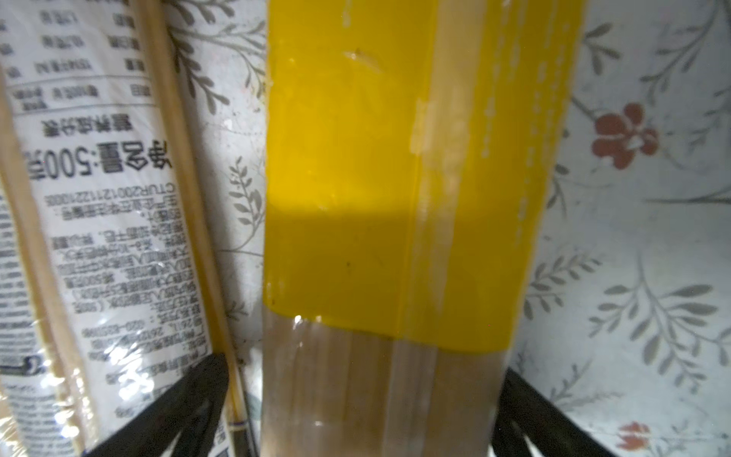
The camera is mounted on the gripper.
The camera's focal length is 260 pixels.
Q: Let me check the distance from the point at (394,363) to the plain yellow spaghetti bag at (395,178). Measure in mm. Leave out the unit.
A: 47
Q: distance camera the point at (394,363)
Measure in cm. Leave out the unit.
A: 6.9
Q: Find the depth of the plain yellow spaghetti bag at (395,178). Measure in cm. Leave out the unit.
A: 6.2
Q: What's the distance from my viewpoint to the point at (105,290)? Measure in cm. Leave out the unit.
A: 7.8
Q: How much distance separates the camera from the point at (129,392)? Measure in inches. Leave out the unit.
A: 3.3
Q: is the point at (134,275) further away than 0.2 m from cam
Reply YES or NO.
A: NO
